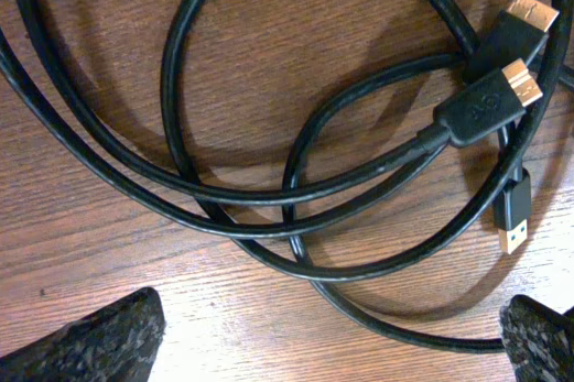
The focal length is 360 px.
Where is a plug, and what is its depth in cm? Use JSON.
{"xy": [515, 40], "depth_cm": 9.9}
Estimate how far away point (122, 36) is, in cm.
12.5
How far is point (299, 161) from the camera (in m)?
0.131
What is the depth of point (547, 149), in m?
0.133
